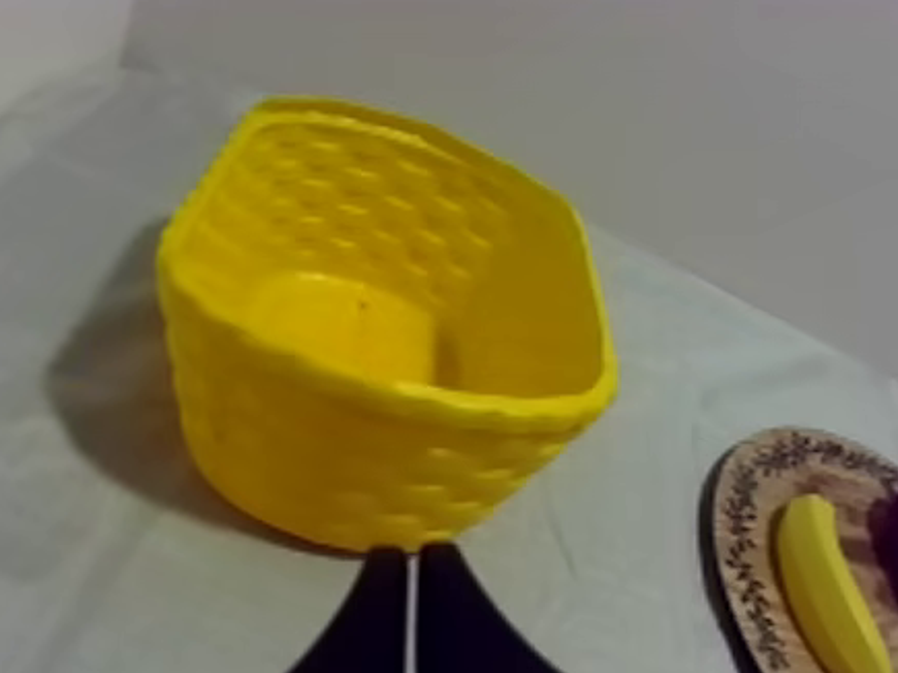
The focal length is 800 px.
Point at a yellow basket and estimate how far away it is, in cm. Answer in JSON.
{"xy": [391, 341], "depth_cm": 46.9}
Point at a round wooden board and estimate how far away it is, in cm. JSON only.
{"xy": [791, 461], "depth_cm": 49.4}
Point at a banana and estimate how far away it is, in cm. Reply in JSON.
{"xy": [830, 607], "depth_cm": 37.4}
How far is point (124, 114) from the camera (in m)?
0.585
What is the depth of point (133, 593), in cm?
29.6
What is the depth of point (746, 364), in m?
0.592
